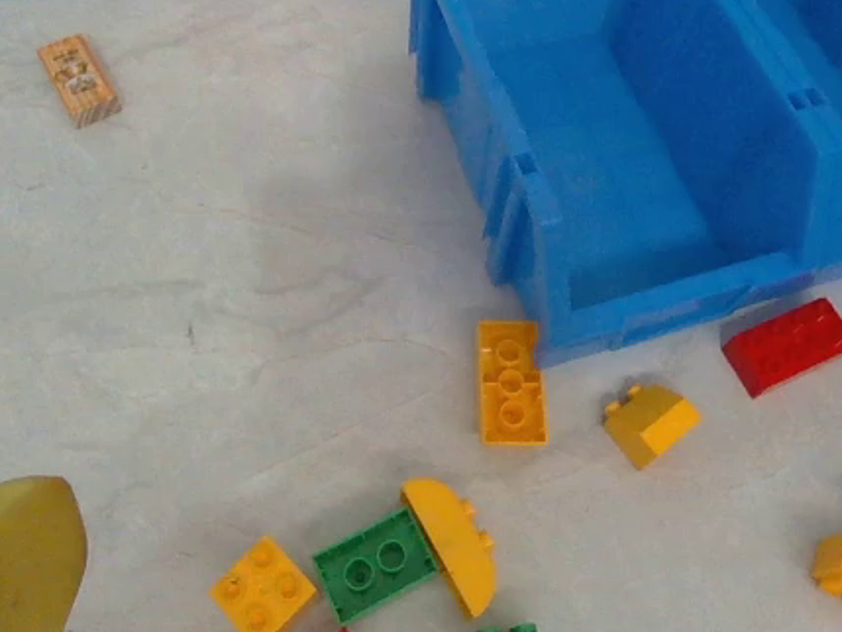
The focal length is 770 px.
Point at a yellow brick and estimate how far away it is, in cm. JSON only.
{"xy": [511, 383], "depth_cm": 38.9}
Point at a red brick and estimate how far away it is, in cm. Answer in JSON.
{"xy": [789, 346], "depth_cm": 40.8}
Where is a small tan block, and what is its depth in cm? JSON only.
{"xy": [77, 79], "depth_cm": 46.5}
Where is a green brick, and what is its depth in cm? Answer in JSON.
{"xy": [373, 564], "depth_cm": 34.3}
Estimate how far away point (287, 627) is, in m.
0.32
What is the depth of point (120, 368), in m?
0.39
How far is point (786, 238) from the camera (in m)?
0.39
